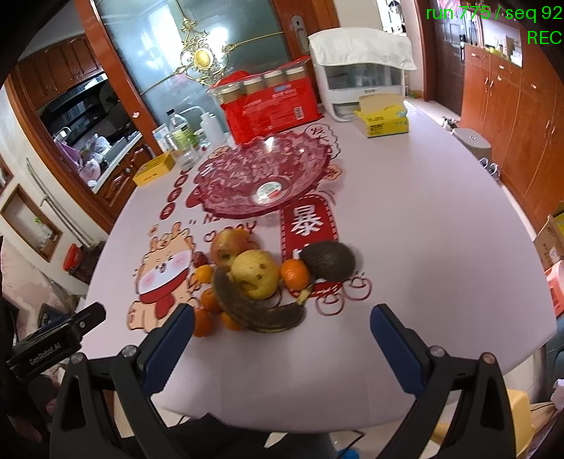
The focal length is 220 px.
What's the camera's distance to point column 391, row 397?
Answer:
19.1 cm
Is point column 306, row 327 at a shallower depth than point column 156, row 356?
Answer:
No
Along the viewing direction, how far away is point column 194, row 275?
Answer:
37.8 cm
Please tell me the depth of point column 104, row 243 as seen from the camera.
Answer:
122.9 cm
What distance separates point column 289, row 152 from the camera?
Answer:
47.2 cm
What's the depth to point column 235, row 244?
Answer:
32.0 cm
